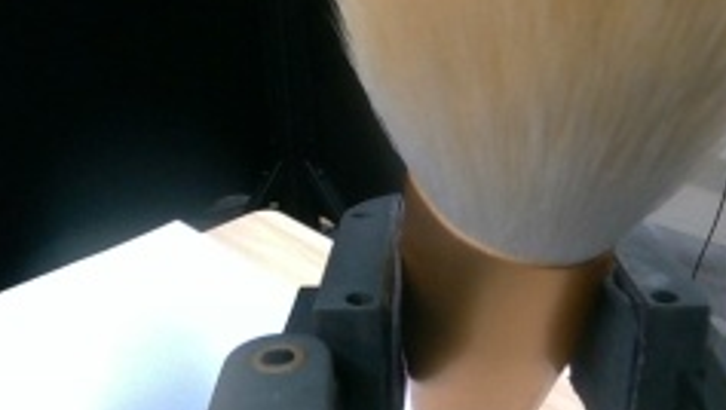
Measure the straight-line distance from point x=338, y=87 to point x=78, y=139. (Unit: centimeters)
54.5cm
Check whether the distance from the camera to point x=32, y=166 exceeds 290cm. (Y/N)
N
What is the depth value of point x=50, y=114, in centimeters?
132.8cm
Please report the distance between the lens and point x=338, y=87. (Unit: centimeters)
152.0cm
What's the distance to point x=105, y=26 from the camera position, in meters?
1.351m
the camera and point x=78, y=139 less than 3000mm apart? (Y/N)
Y
